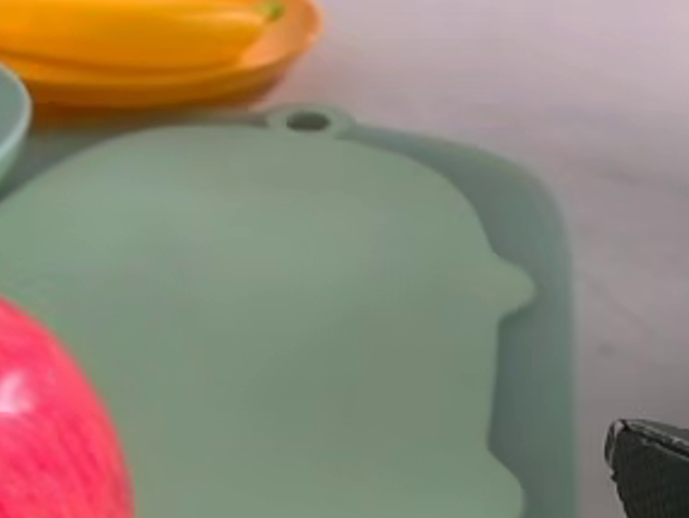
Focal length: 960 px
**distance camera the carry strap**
This photo doesn't show any carry strap.

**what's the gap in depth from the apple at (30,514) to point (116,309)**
140mm

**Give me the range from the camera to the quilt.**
There isn't a quilt in this view.

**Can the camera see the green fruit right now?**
Nope

